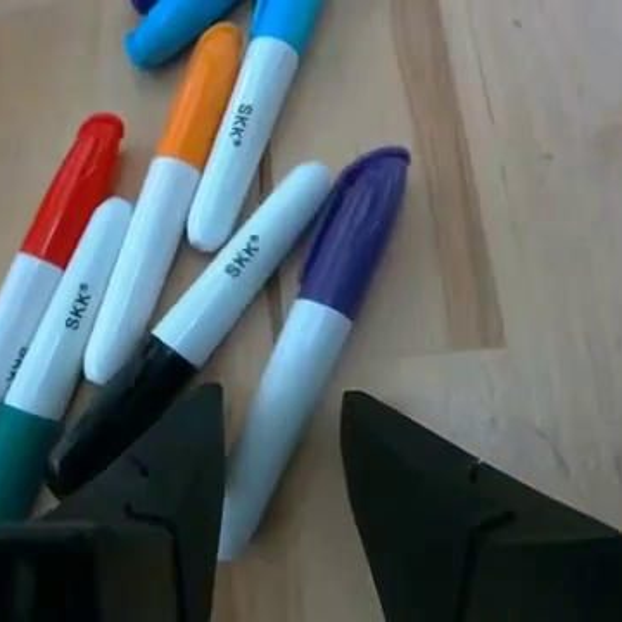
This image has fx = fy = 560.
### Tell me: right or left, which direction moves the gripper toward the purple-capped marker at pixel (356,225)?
Right

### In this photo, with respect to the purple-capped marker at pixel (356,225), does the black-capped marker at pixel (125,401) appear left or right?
Left

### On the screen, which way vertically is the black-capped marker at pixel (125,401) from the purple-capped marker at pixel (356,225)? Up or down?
Down

